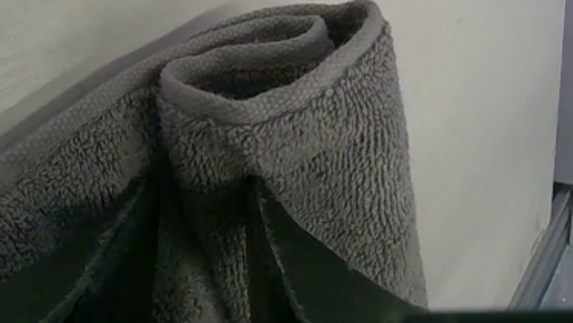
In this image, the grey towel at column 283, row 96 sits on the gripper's right.
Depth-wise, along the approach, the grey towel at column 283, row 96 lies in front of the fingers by 1.0 cm.
